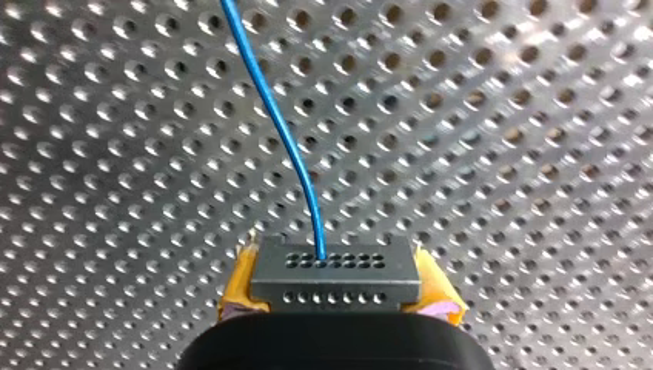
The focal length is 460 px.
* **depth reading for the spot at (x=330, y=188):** 24.9 centimetres
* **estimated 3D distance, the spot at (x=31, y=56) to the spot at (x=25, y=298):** 16.9 centimetres
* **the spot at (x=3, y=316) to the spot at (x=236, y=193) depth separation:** 6.6 centimetres
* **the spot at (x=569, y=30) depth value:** 19.8 centimetres
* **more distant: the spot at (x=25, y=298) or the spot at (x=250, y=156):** The spot at (x=25, y=298)
